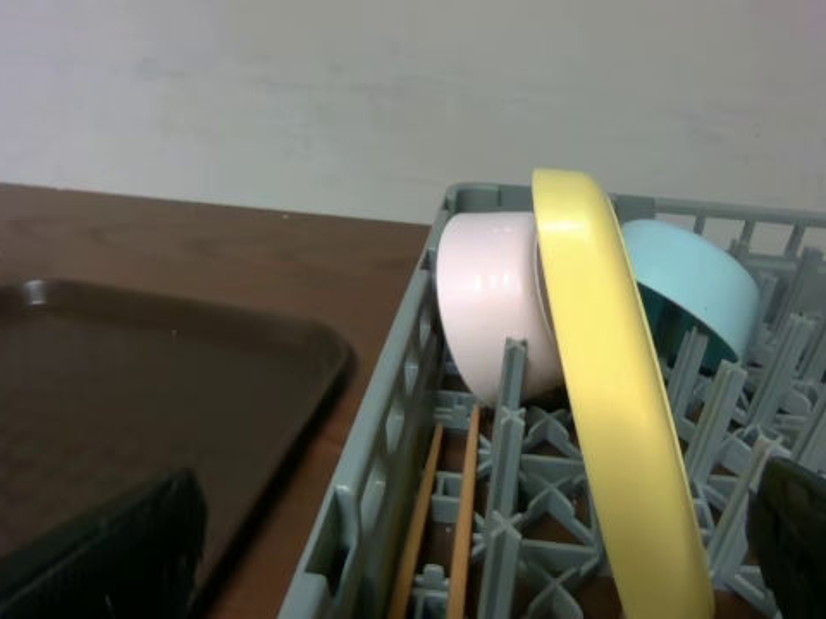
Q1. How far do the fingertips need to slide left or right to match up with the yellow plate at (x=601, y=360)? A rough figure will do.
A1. 32 millimetres right.

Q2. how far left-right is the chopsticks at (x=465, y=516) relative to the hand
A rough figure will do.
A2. 2 millimetres left.

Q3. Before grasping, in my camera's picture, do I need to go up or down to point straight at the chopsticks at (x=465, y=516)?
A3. Down.

